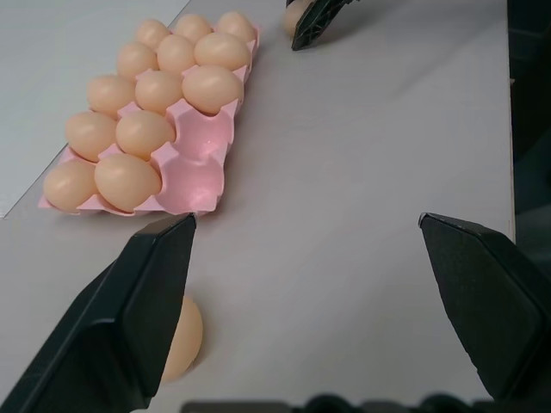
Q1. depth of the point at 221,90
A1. I'd estimate 26.5 centimeters.

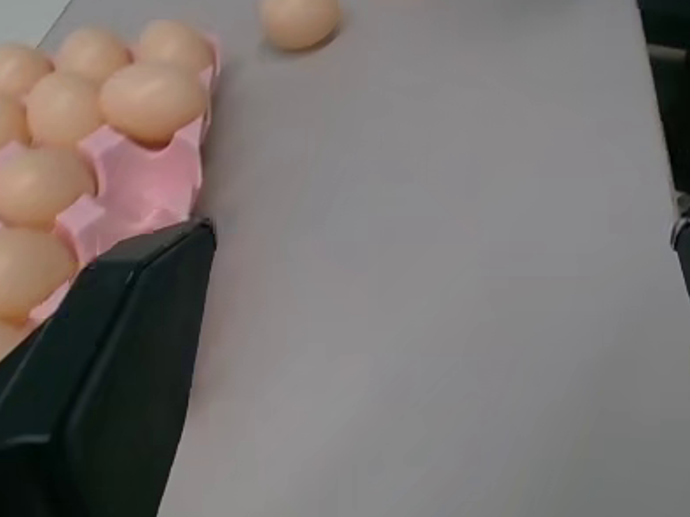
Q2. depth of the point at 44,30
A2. I'd estimate 46.1 centimeters.

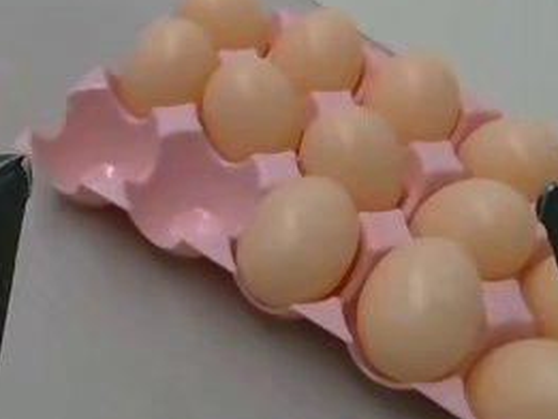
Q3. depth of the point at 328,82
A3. I'd estimate 35.4 centimeters.

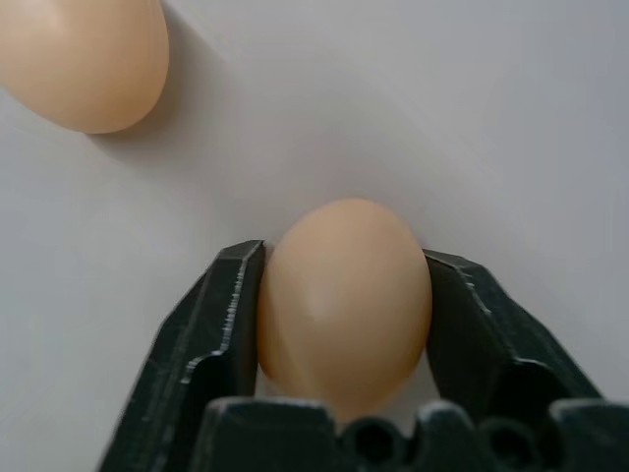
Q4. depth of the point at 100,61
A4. I'd estimate 8.0 centimeters.

